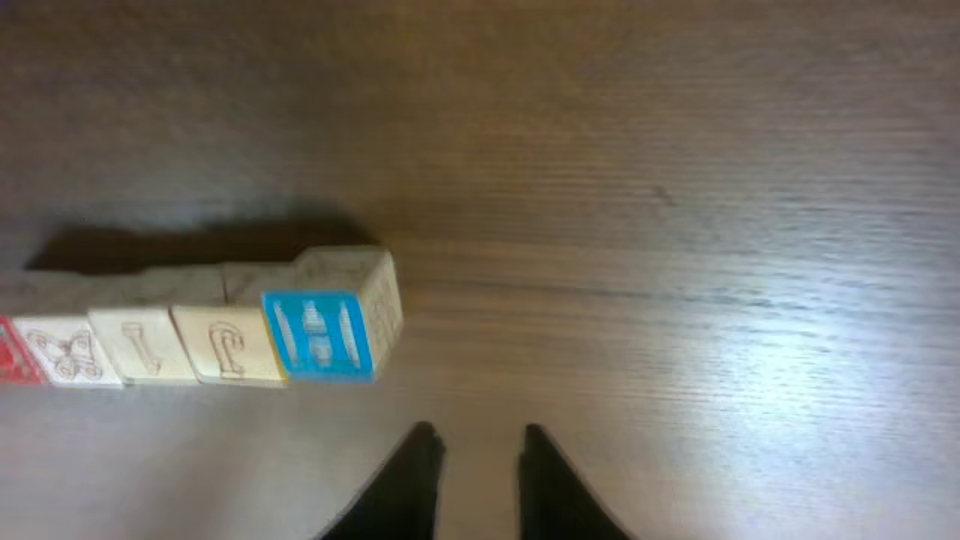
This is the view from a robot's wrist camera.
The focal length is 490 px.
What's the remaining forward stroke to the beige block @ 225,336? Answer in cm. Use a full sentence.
Looking down the gripper's axis, the fingertips are behind the beige block @ 225,336 by 6.4cm.

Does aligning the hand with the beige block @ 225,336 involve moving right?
no

